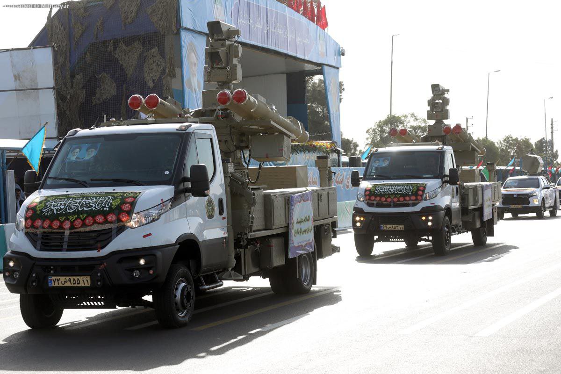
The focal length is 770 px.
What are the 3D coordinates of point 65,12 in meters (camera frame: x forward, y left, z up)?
(30.58, 8.50, 6.90)

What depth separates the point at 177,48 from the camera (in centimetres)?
2838

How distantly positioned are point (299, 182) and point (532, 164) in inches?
1171

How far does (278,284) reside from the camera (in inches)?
445

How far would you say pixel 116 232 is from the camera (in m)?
7.77

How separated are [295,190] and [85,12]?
21.7 metres

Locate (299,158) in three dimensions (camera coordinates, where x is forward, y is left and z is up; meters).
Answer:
(33.25, -0.81, 1.23)

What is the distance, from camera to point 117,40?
98.3 feet

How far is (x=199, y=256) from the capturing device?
8680 millimetres

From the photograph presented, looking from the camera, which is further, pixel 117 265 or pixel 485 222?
pixel 485 222

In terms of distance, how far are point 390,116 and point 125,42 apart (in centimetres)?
2633

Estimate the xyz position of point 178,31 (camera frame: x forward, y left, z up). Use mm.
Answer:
(28219, 3723, 5666)

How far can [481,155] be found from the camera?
22594mm

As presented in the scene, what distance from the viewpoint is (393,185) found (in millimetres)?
16641

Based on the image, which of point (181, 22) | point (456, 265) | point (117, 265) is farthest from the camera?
point (181, 22)

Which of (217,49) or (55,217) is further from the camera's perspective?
(217,49)

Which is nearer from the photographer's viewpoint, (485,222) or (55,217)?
(55,217)

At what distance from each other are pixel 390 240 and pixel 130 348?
1015 cm

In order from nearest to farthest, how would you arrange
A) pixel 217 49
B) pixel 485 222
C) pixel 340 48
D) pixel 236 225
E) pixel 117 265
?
pixel 117 265 < pixel 236 225 < pixel 217 49 < pixel 485 222 < pixel 340 48

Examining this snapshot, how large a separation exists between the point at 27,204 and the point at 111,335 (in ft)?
5.43

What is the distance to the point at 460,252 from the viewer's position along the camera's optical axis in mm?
17812

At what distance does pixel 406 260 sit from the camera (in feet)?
53.4

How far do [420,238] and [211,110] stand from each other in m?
7.58
